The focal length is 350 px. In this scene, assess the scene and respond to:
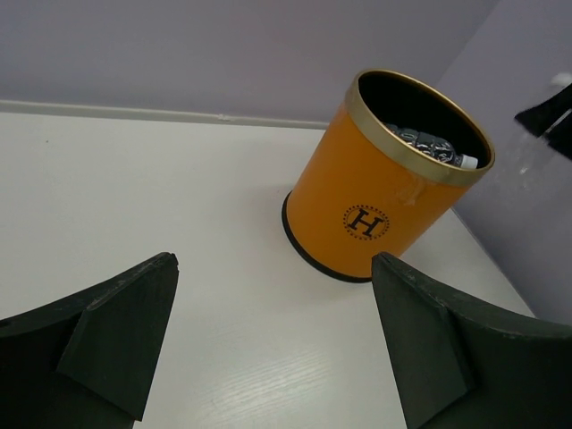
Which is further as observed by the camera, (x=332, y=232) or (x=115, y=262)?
(x=332, y=232)

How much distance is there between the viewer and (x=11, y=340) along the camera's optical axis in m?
0.061

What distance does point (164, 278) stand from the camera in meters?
0.134

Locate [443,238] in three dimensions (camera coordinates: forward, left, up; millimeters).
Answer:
(761, -339, -40)

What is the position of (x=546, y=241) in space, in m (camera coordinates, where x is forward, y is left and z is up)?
(0.732, -0.546, -0.047)

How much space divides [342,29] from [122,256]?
595 millimetres

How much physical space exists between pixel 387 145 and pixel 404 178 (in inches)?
1.86

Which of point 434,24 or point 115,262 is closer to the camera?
point 115,262

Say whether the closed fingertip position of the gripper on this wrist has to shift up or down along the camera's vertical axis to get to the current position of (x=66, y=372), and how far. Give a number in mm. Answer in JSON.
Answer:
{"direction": "down", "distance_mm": 17}

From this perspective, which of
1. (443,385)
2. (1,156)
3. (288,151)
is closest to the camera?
(443,385)

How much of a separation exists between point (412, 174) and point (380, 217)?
81mm

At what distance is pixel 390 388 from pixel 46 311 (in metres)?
0.503

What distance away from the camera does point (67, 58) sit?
0.561 m

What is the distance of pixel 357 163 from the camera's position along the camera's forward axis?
0.451 meters

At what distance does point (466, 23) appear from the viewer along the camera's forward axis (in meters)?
0.807

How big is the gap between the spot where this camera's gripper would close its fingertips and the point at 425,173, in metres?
0.322

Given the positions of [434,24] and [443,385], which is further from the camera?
[434,24]

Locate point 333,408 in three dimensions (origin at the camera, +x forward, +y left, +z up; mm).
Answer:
(444, -58, -242)

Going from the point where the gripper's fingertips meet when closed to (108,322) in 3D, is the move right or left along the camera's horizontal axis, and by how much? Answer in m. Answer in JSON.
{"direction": "left", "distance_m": 0.043}

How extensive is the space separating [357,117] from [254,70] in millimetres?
353

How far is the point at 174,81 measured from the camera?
65.9cm

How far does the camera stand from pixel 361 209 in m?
0.481

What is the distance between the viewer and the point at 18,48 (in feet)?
1.727

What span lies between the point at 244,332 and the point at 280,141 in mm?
433

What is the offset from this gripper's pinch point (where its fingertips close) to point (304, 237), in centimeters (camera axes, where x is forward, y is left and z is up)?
(42.0, -3.1, -1.2)

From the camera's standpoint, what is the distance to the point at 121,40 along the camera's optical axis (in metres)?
0.570

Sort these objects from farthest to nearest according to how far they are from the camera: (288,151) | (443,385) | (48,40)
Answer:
(288,151) → (48,40) → (443,385)
